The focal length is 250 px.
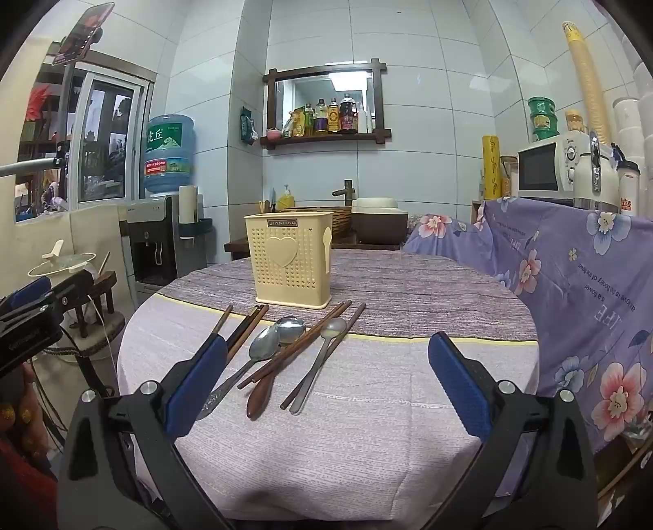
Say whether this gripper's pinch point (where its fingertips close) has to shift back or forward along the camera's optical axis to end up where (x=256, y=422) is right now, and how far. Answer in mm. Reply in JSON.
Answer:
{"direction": "forward", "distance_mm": 48}

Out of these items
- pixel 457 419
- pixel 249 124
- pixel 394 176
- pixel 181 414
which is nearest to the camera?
pixel 181 414

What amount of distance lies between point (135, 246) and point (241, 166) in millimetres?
704

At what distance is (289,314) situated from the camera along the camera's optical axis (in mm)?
390

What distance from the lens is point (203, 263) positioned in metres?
1.197

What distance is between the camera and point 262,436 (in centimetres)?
16.2

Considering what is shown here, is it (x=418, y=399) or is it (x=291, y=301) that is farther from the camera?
(x=291, y=301)

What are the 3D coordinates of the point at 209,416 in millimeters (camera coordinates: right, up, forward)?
(-105, -137, 176)

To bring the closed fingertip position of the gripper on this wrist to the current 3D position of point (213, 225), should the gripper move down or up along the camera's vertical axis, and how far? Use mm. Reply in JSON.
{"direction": "up", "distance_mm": 228}

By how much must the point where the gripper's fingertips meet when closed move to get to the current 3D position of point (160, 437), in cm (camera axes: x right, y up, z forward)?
(-4.4, -0.9, -8.7)

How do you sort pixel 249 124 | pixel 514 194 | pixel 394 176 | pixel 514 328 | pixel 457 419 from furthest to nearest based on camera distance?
pixel 394 176, pixel 249 124, pixel 514 194, pixel 514 328, pixel 457 419

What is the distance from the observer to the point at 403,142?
128.6cm

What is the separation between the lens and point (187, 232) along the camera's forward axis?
971 mm

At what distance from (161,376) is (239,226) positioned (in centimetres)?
111.8

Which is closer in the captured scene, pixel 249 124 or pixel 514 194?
pixel 514 194

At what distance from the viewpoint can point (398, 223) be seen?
95.0 cm

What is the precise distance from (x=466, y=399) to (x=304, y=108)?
1.530 meters

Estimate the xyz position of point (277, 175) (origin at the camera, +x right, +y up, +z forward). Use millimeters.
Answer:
(-308, 537, 1463)

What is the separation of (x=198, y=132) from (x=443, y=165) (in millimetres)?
1372

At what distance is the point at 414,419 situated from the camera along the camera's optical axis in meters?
0.172

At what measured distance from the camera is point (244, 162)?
1247 millimetres

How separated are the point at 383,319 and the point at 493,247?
2.855 feet

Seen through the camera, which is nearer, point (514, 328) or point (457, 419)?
point (457, 419)

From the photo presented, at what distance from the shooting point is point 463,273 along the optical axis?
54.3 centimetres

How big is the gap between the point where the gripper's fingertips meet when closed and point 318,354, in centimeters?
16.6

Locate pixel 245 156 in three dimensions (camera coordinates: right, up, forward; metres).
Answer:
(-0.452, 0.590, 1.254)

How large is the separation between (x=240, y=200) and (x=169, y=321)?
3.328ft
